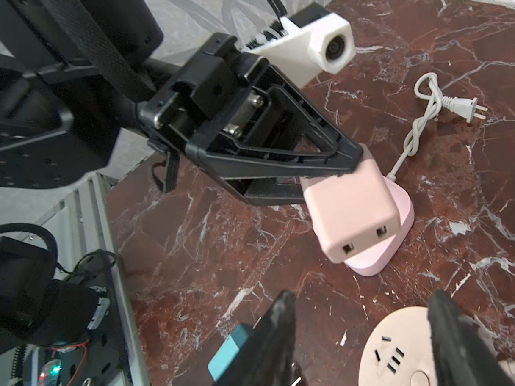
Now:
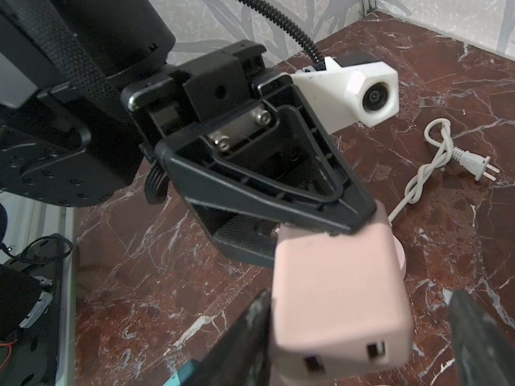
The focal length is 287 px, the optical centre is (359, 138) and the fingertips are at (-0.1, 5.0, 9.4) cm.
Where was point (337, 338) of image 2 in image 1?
[359, 231]
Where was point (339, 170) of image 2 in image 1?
[328, 128]
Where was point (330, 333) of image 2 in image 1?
[355, 229]
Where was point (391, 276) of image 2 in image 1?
[382, 189]
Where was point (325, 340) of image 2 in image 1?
[353, 234]
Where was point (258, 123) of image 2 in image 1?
[255, 106]
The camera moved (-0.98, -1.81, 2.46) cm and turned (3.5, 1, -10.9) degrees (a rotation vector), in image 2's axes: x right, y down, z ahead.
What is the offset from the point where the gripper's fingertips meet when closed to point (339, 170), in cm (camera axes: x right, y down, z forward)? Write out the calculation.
Same point in image 1: (328, 128)
Lens distortion: small, but non-square pixels can throw off triangulation
Depth ≈ 11.4 cm
Right of the camera = (x - centre x) × depth / focal length = (339 - 359) × 11.4 / 287 = -0.8 cm
Down from the camera = (y - centre y) × depth / focal length = (170 - 138) × 11.4 / 287 = 1.3 cm
Offset = (right, down, depth) - fingertips = (-0.8, 1.3, 11.4) - (-0.1, 5.0, 9.4) = (-0.7, -3.7, 2.0) cm
Between the fingers? no
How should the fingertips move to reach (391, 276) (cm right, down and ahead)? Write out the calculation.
Same point in image 1: (382, 189)
Lens distortion: small, but non-square pixels can throw off triangulation
Depth ≈ 8.7 cm
Right of the camera ≈ 1.0 cm
Down from the camera ≈ 3.9 cm
Offset = (right, down, depth) - fingertips = (1.0, 3.9, 8.7) - (-0.1, 5.0, 9.4) = (1.1, -1.1, -0.7) cm
Between the fingers? maybe
